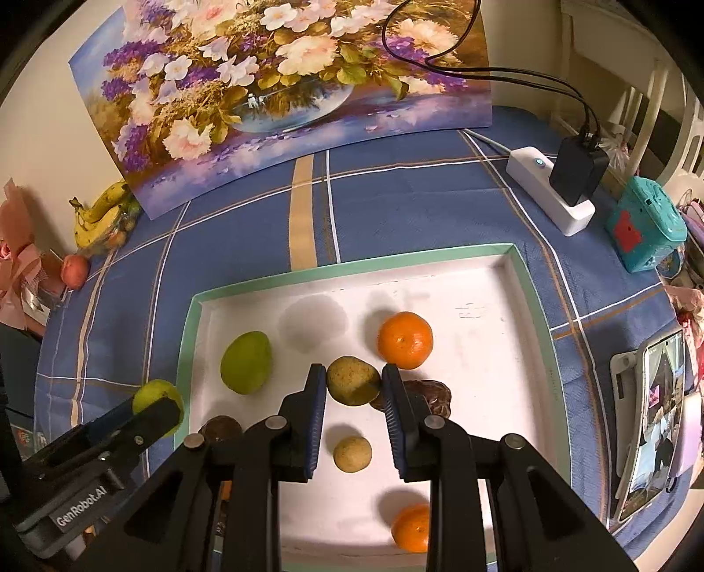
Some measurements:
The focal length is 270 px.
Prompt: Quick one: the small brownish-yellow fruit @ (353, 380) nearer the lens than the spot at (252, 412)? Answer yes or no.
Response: Yes

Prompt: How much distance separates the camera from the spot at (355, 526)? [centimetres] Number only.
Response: 14.5

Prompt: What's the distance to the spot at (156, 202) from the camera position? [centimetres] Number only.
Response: 35.2

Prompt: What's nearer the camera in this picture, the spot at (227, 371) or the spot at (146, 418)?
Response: spot at (146, 418)

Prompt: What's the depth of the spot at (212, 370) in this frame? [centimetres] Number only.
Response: 22.2

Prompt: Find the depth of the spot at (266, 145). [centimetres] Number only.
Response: 31.8

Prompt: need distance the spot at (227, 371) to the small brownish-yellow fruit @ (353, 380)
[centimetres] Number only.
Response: 11.8

